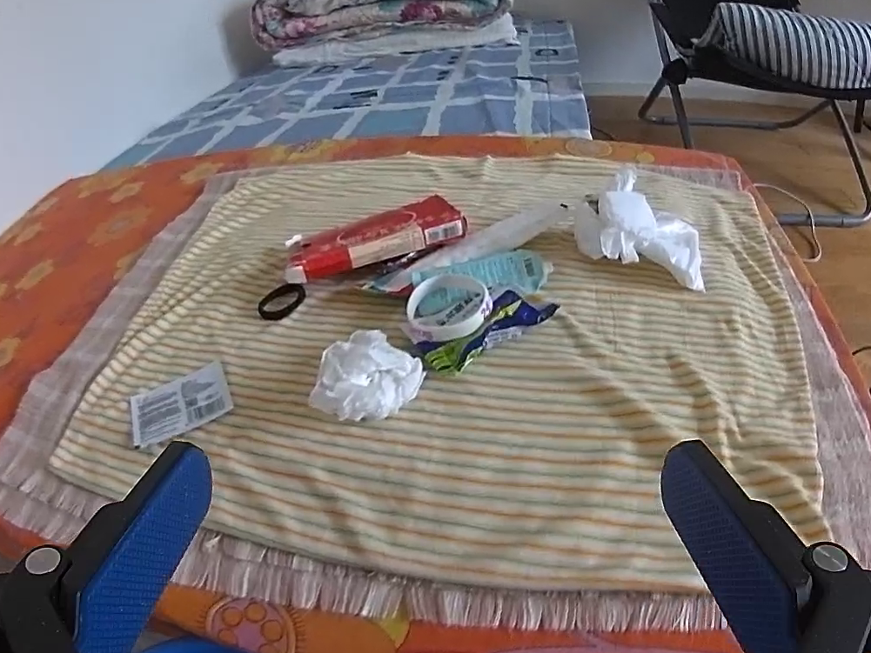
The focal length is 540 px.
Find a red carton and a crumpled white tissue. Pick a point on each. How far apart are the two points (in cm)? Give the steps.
Red carton: pixel (374, 238), depth ≈ 42.4 cm
Crumpled white tissue: pixel (368, 377), depth ≈ 31.5 cm
Gap in the image plane ≈ 9.4 cm
Depth gap = 42.4 − 31.5 = 10.9 cm
Distance = √(gap in the image plane² + depth gap²) = √(9.4² + 10.9²) = 14.4 cm
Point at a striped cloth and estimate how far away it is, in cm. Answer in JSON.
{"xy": [535, 451], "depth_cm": 29.4}
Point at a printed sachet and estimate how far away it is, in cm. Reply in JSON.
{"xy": [181, 405], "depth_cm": 34.4}
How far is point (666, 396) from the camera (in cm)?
31.4
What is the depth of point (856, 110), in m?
1.427
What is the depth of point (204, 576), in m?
0.250
